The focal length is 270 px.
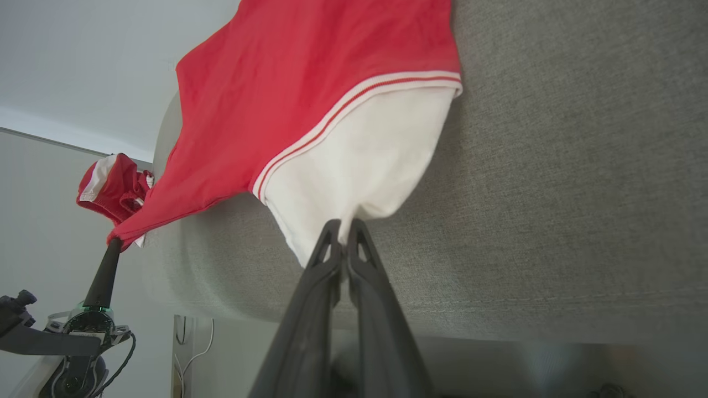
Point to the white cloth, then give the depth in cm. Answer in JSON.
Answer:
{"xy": [359, 166], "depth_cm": 13.8}

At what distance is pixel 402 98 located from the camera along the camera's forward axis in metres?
0.139

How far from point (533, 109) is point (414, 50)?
6.8cm

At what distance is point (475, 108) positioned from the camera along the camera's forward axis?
13.1 centimetres

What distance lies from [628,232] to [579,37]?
79mm

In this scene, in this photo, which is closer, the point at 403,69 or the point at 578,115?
the point at 578,115

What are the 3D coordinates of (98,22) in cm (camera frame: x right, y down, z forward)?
(-60.9, -42.0, 61.3)

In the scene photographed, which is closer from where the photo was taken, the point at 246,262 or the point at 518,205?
the point at 518,205

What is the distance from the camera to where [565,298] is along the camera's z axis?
10.8 centimetres

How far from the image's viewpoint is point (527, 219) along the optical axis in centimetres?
11.3

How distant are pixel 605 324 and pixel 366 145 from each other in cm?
12.6

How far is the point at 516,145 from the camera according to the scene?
11.7 centimetres

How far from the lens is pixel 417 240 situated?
14.8cm

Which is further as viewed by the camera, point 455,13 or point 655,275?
point 455,13

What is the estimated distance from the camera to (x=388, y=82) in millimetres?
140

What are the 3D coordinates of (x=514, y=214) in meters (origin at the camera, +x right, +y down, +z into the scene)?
(0.070, 0.007, 0.116)

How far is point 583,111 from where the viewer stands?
0.102 m

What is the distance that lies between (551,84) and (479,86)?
30 millimetres
